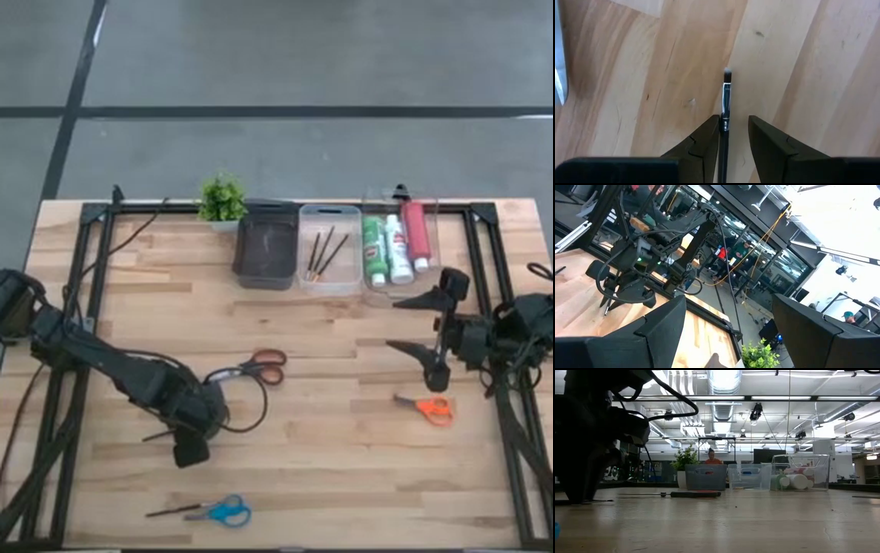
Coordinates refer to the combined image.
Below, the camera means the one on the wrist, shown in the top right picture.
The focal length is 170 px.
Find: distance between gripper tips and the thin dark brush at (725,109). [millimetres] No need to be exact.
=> ~18mm
